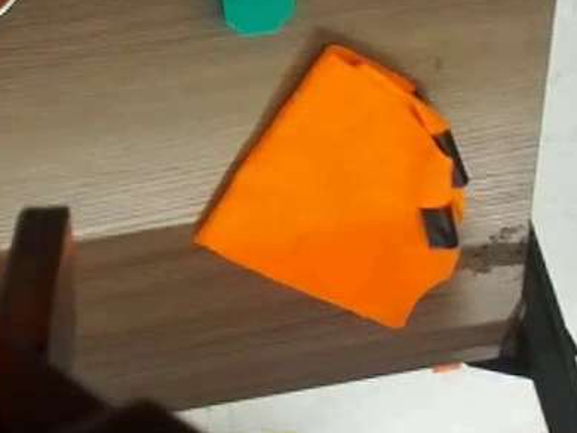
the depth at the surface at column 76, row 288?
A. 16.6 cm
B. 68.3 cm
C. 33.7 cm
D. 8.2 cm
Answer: B.
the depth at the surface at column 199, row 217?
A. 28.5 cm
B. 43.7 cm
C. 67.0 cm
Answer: C.
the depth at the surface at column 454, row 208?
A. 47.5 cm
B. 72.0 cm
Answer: B.
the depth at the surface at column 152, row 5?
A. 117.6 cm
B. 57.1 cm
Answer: B.
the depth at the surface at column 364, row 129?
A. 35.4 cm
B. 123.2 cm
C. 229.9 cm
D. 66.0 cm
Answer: D.
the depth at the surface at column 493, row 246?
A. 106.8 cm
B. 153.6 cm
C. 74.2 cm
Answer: C.
